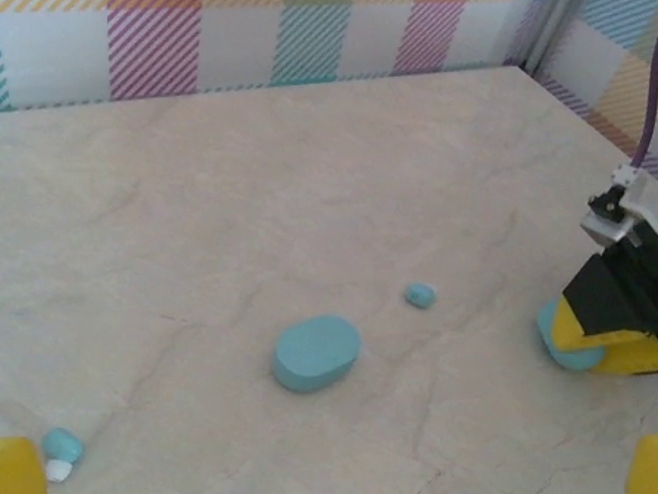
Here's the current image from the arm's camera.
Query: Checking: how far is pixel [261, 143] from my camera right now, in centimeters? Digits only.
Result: 54.7
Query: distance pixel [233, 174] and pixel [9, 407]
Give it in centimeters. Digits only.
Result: 25.9
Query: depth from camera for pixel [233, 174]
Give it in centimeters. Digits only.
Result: 50.6
